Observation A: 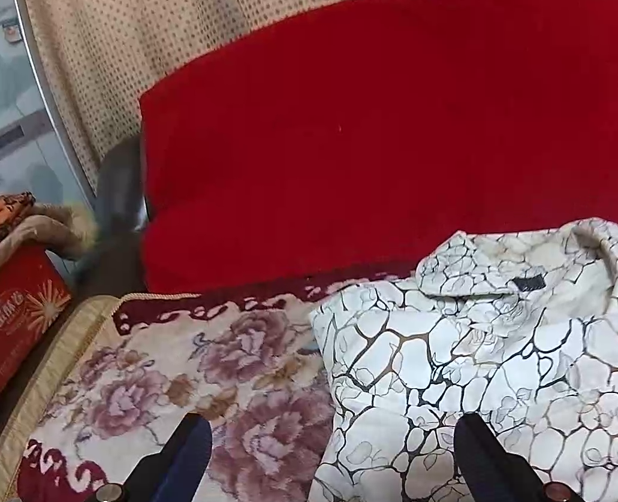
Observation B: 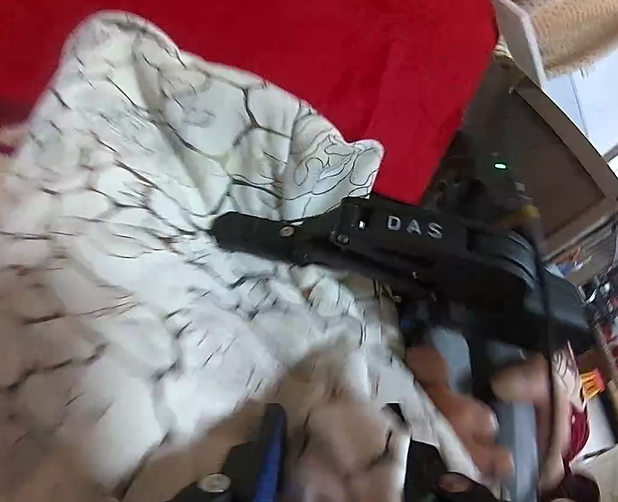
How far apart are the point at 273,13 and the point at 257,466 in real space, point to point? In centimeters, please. Approx. 37.7 cm
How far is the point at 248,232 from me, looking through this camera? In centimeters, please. Approx. 16.3 cm
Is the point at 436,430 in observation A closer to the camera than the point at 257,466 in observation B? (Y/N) N
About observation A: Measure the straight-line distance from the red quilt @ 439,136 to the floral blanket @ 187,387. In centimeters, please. Approx. 52.0 cm
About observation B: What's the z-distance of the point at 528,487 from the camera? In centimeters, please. Approx. 12.5 cm
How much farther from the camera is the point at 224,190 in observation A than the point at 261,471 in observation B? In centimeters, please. 62.5 cm
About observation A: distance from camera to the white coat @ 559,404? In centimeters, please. Approx. 19.5 cm
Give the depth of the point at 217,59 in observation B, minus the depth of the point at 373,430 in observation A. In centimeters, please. 7.0 cm
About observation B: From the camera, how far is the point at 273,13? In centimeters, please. Approx. 31.2 cm
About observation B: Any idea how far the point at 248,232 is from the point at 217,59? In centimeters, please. Approx. 22.6 cm
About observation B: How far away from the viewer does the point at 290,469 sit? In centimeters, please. Approx. 9.2 cm
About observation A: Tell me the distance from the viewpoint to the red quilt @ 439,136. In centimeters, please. Approx. 54.5 cm
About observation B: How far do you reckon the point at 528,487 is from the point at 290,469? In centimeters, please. Approx. 12.7 cm
